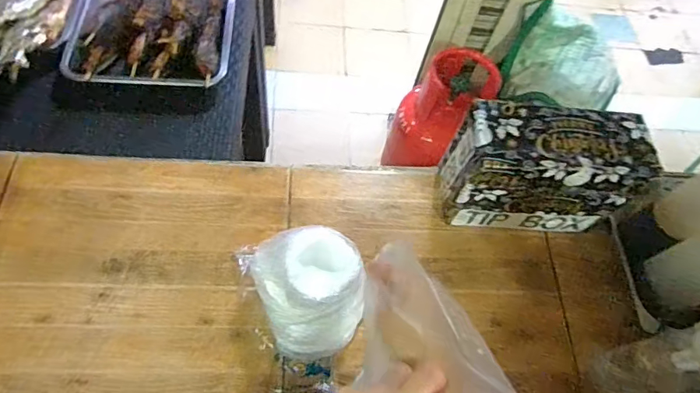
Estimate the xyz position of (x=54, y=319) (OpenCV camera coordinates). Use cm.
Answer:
(-37.8, 15.7, 56.9)

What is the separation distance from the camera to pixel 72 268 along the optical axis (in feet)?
1.98

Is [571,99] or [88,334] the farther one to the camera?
[571,99]

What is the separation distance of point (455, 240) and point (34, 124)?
2.526 feet

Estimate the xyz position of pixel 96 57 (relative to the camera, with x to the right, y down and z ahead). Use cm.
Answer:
(-46.6, -25.4, 83.9)

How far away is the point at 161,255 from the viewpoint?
621 millimetres

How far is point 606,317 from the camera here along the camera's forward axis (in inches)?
25.93

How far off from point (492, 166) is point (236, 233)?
360 mm

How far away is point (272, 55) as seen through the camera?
215.1 centimetres

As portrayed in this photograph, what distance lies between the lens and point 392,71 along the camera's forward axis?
7.035ft

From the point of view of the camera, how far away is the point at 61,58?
840 millimetres

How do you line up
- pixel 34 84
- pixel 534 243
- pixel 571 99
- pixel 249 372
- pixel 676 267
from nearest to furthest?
1. pixel 249 372
2. pixel 676 267
3. pixel 534 243
4. pixel 34 84
5. pixel 571 99

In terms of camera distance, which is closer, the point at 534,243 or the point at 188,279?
the point at 188,279

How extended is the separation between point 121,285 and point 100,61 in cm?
46.9

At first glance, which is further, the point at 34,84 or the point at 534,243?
the point at 34,84

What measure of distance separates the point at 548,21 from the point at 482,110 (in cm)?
94.3

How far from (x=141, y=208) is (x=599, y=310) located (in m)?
0.68

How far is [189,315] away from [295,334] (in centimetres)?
14.7

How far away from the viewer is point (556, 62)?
4.626 ft

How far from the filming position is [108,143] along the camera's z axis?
35.43 inches

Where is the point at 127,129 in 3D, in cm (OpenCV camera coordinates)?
(-44.4, -13.3, 90.5)

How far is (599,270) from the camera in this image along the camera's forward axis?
690 millimetres

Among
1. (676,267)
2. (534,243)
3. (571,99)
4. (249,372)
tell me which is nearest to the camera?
(249,372)
